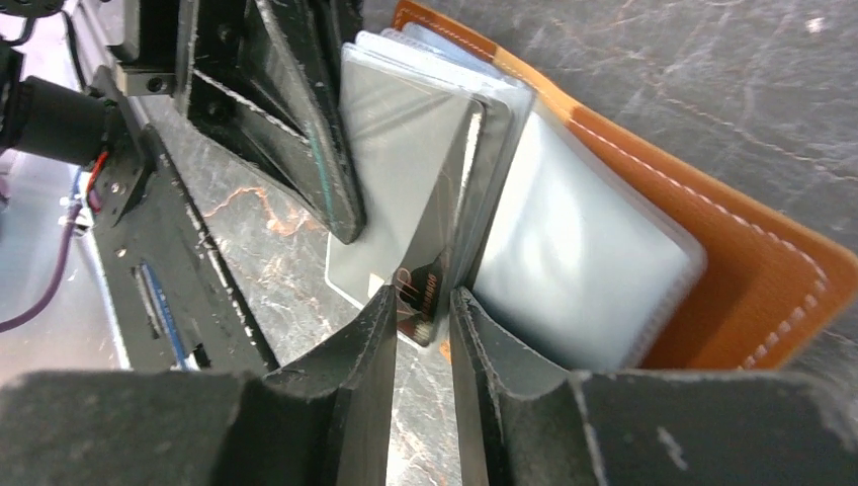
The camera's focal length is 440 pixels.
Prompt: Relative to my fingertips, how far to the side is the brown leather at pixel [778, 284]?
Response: I'd say 74 mm to the right.

